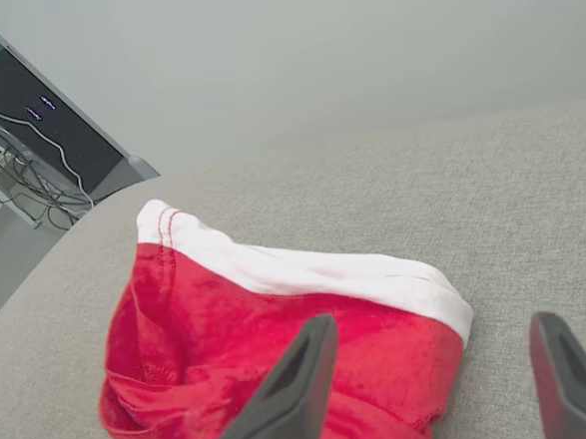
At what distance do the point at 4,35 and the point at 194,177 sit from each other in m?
0.605

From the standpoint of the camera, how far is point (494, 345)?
20.2cm

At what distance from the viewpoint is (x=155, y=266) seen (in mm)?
245

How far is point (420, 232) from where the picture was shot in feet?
0.939

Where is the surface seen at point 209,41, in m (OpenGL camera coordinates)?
(-0.115, 0.259, -0.785)

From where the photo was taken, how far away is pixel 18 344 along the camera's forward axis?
500 mm

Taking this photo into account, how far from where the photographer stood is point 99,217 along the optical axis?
648 millimetres

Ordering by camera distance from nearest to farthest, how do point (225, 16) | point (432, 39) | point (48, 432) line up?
1. point (48, 432)
2. point (432, 39)
3. point (225, 16)

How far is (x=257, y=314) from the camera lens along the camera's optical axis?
222 millimetres

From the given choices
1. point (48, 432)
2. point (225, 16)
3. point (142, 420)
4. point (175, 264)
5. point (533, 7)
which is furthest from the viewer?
point (225, 16)

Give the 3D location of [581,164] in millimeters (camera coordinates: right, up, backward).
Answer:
(162, 33, -253)

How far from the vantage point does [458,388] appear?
199 mm

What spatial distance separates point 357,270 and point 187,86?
2.461 feet

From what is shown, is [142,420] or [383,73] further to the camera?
[383,73]

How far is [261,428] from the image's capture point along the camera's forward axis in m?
0.078

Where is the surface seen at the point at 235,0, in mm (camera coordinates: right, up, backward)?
(-71, 289, -704)

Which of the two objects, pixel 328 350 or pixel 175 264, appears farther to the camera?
pixel 175 264

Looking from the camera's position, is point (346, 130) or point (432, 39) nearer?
point (432, 39)

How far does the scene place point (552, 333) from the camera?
3.45 inches

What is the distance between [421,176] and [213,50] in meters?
0.550

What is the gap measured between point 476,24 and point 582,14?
12.0 centimetres

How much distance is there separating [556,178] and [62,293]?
455mm

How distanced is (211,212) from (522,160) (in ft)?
0.922
